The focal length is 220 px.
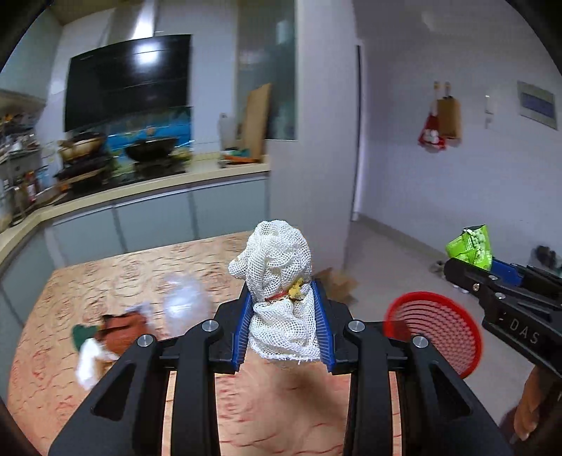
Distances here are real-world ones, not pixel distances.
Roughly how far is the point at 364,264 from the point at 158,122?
1.815 metres

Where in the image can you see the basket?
[439, 330]

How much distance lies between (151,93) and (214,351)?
56.56 inches

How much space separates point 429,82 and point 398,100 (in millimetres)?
397

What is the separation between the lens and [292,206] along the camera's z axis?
3.047 feet

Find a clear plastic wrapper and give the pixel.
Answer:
(184,302)

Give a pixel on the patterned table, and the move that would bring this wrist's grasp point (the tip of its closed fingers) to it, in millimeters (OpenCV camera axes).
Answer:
(116, 274), offset (-372, 58, 250)

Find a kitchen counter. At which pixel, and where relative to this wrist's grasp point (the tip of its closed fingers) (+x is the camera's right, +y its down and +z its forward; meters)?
(158, 186), offset (-0.515, -0.232, 0.665)

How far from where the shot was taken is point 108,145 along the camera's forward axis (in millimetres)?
966

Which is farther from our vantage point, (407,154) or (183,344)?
(407,154)

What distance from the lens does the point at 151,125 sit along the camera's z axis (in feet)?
3.545

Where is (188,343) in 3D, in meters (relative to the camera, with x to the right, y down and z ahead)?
(-0.032, 0.039, 0.064)

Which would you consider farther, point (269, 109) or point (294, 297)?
point (269, 109)

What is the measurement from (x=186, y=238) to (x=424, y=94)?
82.73 inches

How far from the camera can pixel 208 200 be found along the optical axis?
941 mm

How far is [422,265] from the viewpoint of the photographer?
5.090 ft

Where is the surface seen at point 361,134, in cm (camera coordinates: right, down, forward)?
(84.6, -103.9, 200.1)

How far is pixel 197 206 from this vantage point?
92.4 cm

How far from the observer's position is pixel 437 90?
3.763ft

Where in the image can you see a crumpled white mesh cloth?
(278,267)

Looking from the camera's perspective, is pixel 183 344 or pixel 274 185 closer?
pixel 183 344

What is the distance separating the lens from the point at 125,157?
1.071 metres
